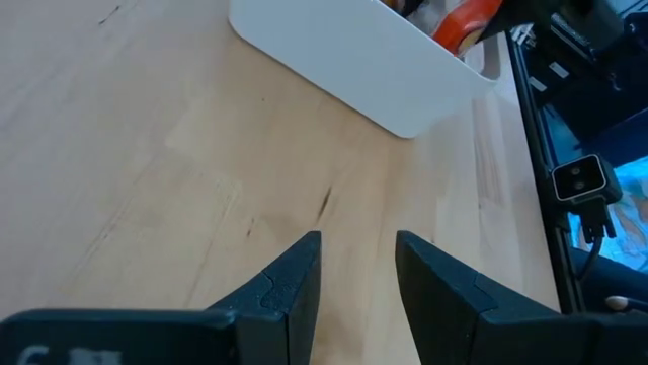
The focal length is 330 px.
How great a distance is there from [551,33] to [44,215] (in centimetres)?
78.5

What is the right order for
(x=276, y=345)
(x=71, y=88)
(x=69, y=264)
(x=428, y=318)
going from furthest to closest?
(x=71, y=88)
(x=69, y=264)
(x=428, y=318)
(x=276, y=345)

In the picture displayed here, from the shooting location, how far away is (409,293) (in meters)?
0.091

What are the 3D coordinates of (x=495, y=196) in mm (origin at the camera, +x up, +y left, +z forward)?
(-9, -159, 308)

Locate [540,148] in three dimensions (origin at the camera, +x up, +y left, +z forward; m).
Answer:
(0.045, -0.255, 0.389)

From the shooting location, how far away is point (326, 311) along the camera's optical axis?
17.8cm

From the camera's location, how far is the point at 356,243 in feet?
0.682

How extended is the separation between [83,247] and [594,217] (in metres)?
0.393

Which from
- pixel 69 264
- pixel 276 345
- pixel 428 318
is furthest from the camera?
pixel 69 264

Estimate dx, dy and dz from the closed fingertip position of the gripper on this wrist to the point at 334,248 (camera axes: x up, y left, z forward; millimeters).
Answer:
(-19, 6, 89)

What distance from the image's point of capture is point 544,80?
67.8 centimetres

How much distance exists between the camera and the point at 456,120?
336mm

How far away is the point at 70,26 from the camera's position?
7.07 inches

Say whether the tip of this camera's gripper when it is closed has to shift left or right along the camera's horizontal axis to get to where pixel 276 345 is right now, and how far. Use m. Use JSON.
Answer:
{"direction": "left", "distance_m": 0.018}

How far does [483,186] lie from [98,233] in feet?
0.975

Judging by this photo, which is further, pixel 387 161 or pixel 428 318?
pixel 387 161

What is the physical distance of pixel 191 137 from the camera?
0.185 meters

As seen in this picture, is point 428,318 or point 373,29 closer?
point 428,318

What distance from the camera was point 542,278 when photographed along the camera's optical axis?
0.287 metres

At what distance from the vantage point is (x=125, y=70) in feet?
0.603

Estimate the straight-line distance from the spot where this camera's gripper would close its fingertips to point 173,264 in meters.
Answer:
0.093

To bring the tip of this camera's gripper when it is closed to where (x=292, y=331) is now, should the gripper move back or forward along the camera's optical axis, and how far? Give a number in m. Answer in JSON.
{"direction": "back", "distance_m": 0.047}

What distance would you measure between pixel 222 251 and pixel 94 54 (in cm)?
13.1

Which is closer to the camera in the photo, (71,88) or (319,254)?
(319,254)

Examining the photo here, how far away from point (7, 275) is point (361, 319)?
0.159 meters

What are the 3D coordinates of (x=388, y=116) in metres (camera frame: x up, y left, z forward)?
(0.056, -0.048, 0.260)
